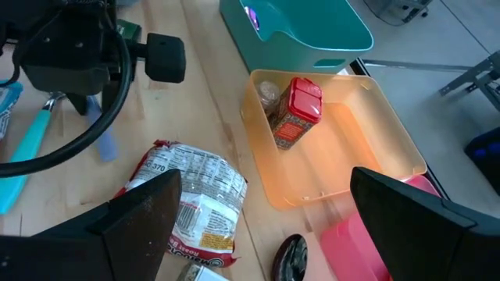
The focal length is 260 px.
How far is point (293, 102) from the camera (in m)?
0.319
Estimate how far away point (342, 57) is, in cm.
37.6
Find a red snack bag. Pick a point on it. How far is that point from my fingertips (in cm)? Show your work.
Where the fingertips would meet: at (273, 182), depth ~ 10.9 cm
Red snack bag: at (191, 207), depth ~ 25.0 cm
Ahead = object depth - fingertip depth = 25.0 - 10.9 = 14.1 cm
Right of the fingertips ~ -6.7 cm
Down from the fingertips ~ 4.9 cm
Straight-line distance = sqrt(ahead**2 + right**2 + down**2) = sqrt(14.1**2 + (-6.7)**2 + 4.9**2) = 16.4 cm
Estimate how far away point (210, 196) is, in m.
0.257
